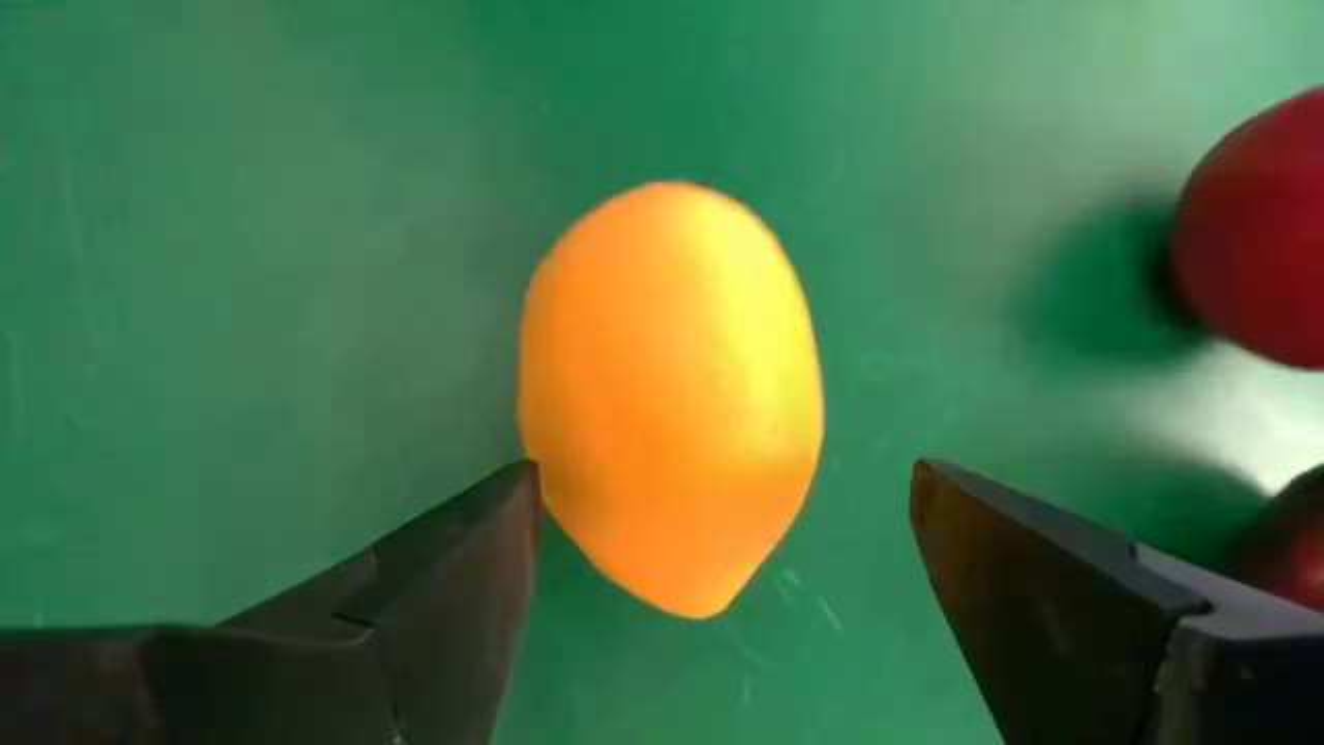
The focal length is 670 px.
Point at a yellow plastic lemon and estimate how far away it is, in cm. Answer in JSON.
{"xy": [669, 354], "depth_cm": 11.2}
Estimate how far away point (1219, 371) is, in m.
0.194
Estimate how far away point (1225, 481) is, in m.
0.189
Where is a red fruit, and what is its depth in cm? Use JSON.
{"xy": [1248, 239], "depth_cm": 15.4}
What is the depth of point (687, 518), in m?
0.114
